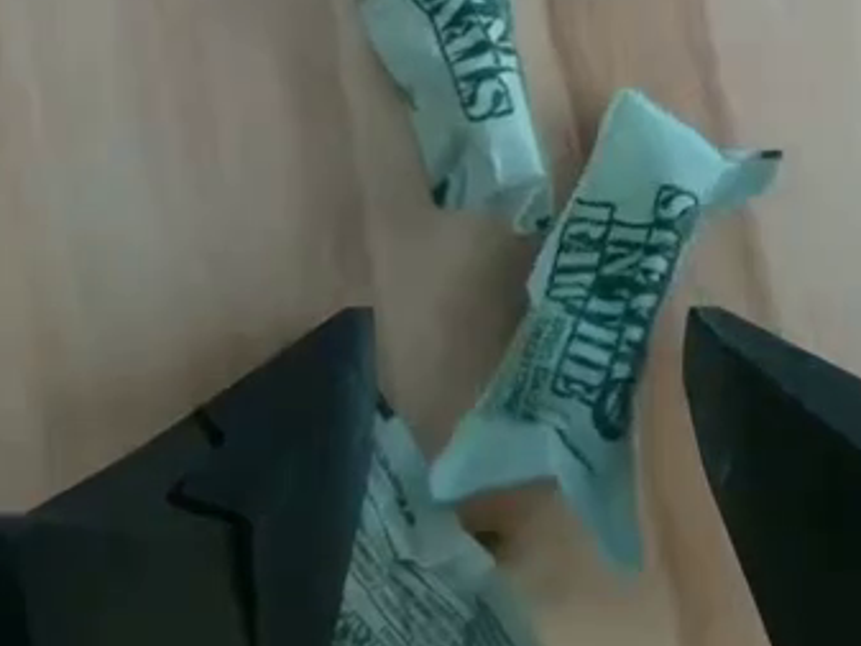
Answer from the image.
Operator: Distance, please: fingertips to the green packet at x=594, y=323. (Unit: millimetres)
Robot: 9 millimetres
